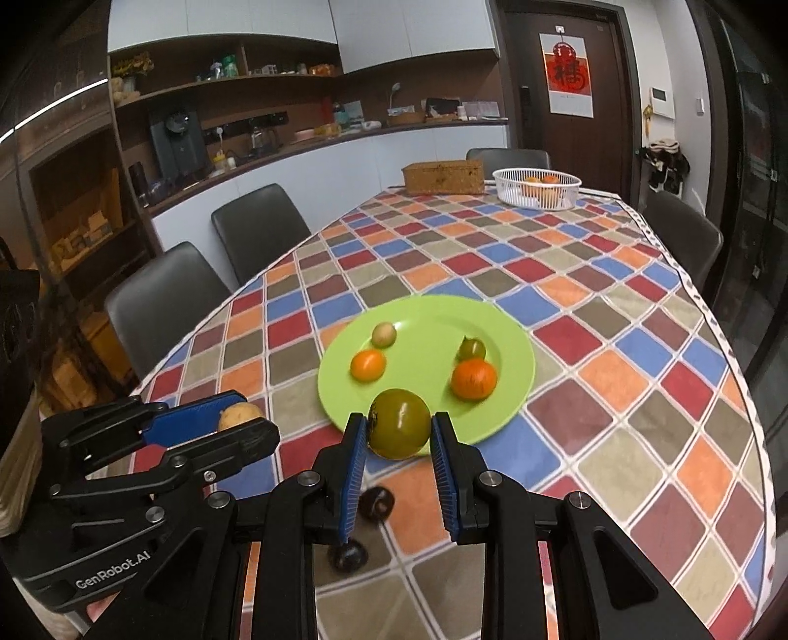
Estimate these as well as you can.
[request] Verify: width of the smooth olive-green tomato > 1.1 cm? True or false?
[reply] True.
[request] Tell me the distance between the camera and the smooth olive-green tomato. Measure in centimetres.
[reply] About 10.8 cm.
